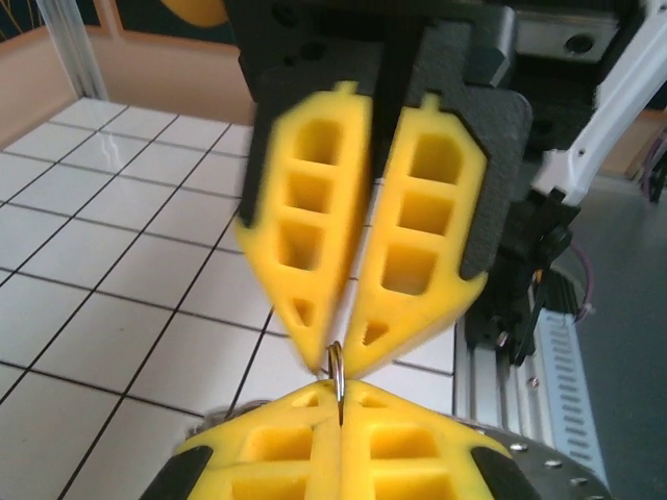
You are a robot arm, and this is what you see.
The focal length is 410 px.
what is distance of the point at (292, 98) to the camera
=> 9.7 centimeters
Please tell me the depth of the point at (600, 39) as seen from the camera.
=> 10.0 centimeters
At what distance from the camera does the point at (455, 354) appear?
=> 43.0 centimeters
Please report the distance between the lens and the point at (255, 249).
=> 9.6 centimeters
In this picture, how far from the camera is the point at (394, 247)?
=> 9.0 centimeters
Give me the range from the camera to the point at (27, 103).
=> 70.5 centimeters
